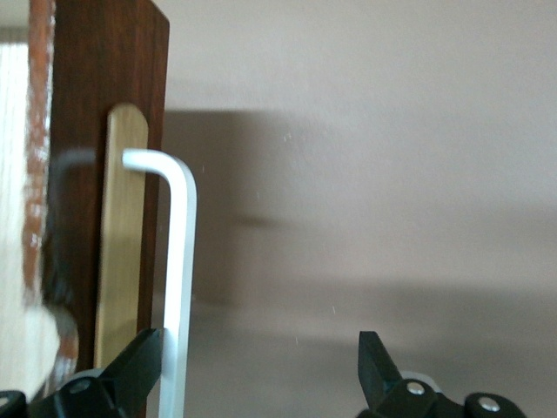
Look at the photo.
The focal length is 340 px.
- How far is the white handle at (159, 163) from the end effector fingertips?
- 96 mm
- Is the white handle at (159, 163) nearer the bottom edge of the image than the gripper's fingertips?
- no
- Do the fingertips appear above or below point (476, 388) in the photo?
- above
